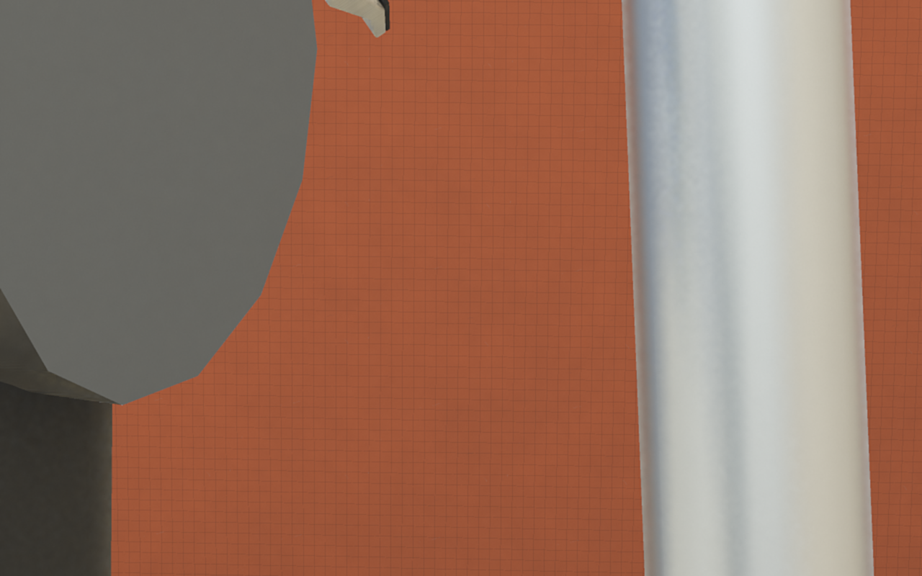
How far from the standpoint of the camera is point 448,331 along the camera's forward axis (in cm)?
341.5

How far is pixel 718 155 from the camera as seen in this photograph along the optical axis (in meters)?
0.668

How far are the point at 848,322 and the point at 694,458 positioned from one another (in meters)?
0.046

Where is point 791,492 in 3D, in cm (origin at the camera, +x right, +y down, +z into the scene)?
(7.2, 4.4, 66.7)

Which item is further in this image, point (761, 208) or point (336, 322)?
point (336, 322)

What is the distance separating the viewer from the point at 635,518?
3453 mm

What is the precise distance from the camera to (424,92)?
11.019ft

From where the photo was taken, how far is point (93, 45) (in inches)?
12.87

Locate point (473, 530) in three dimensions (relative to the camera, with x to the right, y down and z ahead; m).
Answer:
(0.014, 0.274, 3.464)

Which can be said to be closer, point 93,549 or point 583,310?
point 93,549

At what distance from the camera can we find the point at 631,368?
3.415m

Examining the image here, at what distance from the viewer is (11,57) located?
0.314 m

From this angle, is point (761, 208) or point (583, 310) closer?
point (761, 208)

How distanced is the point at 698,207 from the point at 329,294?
9.021 feet

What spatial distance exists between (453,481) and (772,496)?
2793 mm

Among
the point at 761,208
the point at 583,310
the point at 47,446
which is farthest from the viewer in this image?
the point at 583,310

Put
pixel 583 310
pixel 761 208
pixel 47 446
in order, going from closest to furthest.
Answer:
pixel 47 446, pixel 761 208, pixel 583 310

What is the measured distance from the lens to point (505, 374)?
11.231 feet

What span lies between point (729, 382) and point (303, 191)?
273.4 centimetres

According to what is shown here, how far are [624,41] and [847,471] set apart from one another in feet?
0.355

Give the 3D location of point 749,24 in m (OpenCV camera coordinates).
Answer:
(0.063, -0.057, 0.668)

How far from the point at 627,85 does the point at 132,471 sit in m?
2.819

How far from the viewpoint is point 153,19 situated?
337mm
